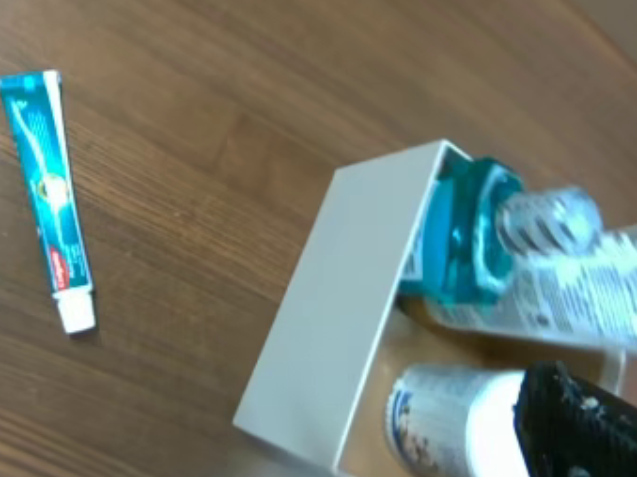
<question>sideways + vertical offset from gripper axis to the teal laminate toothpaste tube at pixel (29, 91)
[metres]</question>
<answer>0.110 meters to the left, then 0.034 meters down</answer>
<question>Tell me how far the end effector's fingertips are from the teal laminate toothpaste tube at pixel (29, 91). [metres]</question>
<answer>0.275 meters</answer>
